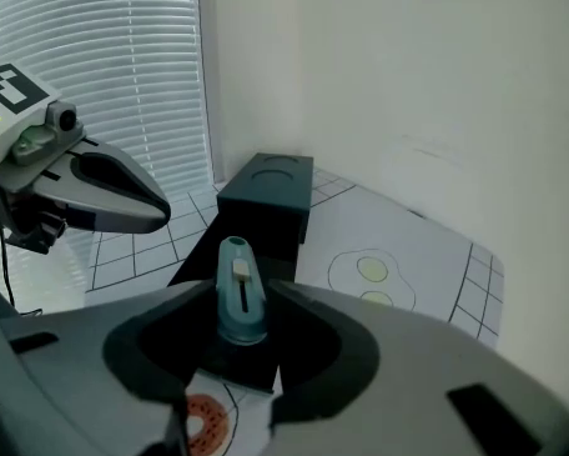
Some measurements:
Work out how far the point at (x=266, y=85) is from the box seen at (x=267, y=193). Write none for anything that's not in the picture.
0.341 m
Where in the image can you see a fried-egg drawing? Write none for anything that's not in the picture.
(x=373, y=275)
